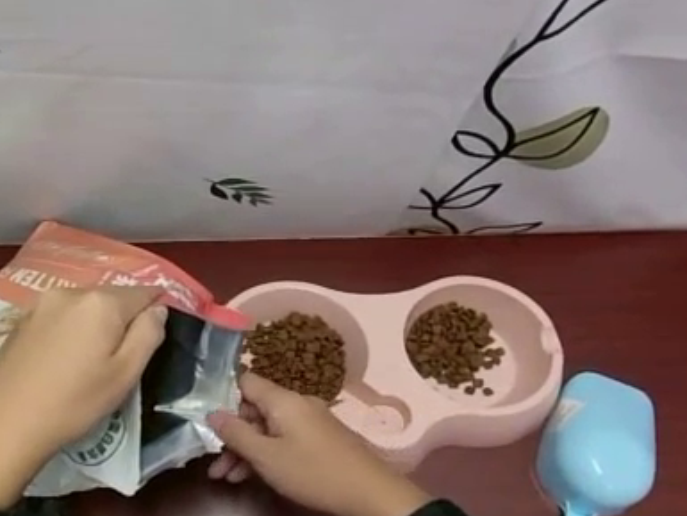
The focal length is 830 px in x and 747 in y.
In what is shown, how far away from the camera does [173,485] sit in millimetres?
621

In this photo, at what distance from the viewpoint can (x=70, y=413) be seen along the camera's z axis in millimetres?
391

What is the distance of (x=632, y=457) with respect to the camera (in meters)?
0.661

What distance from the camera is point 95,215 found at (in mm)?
699

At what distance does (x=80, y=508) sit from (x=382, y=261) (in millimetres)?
377

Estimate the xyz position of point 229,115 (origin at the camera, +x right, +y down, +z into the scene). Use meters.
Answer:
(-0.082, -0.112, 0.583)

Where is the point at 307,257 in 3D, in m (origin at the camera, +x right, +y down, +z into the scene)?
(-0.039, 0.000, 0.849)

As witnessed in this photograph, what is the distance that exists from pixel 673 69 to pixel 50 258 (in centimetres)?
47.5

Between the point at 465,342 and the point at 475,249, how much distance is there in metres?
0.135

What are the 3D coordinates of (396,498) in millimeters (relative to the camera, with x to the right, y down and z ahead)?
(30, 158, 496)

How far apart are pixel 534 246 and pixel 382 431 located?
0.921ft

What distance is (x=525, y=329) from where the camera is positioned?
718 mm

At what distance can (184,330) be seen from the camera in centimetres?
55.8

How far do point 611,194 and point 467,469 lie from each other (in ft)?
0.929

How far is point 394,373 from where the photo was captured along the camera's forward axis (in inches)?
26.15

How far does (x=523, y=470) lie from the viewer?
69.5 centimetres

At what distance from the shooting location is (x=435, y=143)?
645mm
